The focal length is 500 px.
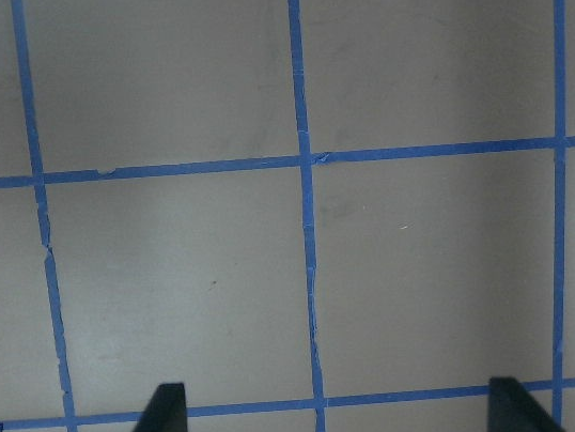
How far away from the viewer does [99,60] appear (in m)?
0.439

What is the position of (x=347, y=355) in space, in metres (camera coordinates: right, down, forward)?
(0.059, 0.136, 0.482)

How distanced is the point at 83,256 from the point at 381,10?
350 mm

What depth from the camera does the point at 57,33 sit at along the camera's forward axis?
435mm

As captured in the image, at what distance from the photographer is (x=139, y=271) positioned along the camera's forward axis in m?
0.468

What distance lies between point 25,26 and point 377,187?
343 mm

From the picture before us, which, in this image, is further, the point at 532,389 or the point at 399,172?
the point at 532,389

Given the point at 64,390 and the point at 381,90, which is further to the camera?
the point at 64,390

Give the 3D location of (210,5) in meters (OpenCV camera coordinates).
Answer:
(-0.068, -0.183, 0.433)

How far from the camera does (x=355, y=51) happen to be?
44.0 centimetres

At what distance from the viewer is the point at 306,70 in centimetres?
44.2

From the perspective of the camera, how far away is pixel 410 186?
0.459 metres

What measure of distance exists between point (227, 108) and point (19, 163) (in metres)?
0.194

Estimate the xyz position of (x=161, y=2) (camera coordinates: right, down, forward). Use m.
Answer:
(-0.109, -0.186, 0.432)

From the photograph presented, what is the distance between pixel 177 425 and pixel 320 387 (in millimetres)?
373

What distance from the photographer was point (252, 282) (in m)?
0.471

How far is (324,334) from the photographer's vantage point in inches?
18.86

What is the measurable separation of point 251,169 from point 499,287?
0.262 metres

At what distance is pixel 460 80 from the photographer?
44.5cm

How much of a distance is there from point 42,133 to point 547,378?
0.534 meters

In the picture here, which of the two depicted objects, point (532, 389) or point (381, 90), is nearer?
point (381, 90)
